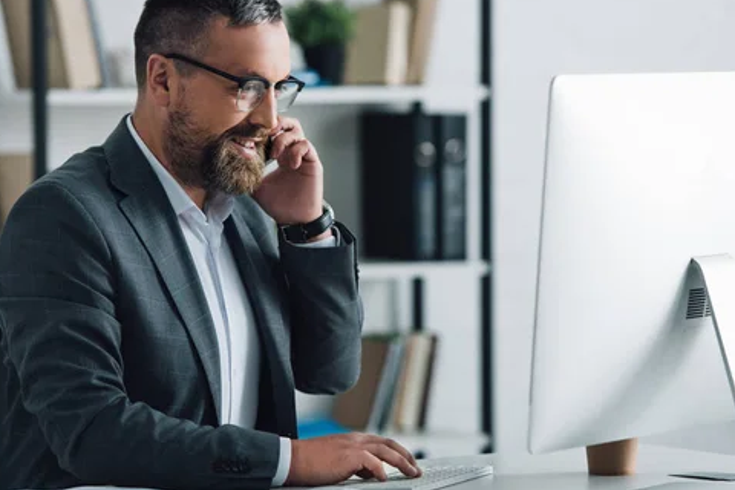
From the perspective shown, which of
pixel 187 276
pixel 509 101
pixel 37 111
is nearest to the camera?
pixel 187 276

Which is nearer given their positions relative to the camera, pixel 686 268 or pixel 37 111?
pixel 686 268

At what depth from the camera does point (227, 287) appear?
3.12 metres

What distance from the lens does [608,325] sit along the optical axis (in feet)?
7.84

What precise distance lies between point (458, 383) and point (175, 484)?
10.6 ft

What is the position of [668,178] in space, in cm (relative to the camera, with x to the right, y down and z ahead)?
(33, -7, 243)

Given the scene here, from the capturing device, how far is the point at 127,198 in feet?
9.48

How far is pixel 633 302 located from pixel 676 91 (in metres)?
0.24

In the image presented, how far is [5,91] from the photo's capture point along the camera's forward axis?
4.97 metres

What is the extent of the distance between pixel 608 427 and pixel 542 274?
0.79 feet

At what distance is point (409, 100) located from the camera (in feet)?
17.8

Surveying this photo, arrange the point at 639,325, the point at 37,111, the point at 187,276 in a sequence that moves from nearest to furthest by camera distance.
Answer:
the point at 639,325
the point at 187,276
the point at 37,111

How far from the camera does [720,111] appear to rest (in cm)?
249

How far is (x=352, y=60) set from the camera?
5.16 m

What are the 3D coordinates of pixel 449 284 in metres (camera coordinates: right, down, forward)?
(0.21, 0.10, 5.66)

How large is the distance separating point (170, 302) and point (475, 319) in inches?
115

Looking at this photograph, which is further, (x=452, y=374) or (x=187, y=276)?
(x=452, y=374)

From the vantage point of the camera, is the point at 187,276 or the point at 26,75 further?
the point at 26,75

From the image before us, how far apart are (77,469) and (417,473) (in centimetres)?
41

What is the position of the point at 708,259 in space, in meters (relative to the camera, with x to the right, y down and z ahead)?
(0.38, 0.02, 2.49)

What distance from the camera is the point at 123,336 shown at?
2777 mm

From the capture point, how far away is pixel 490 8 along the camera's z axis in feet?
17.1

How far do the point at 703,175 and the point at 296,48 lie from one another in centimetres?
291
